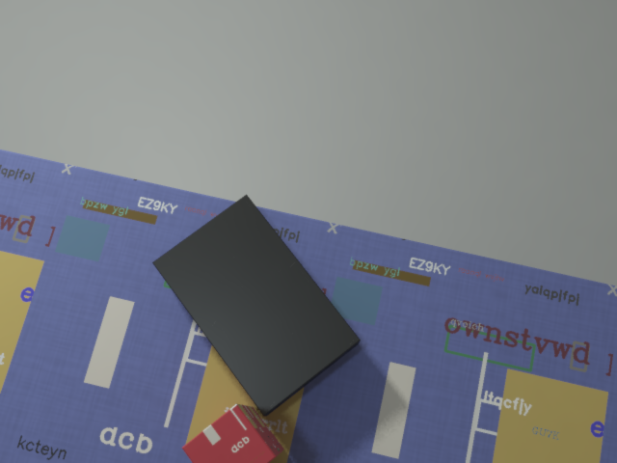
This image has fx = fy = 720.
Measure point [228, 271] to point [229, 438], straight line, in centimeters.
15.7 centimetres.

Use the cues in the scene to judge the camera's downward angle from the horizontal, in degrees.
75 degrees.

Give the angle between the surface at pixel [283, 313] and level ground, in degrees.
0 degrees.

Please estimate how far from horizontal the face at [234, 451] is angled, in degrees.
0 degrees.

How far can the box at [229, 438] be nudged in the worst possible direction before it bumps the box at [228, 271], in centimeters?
0.4 centimetres.

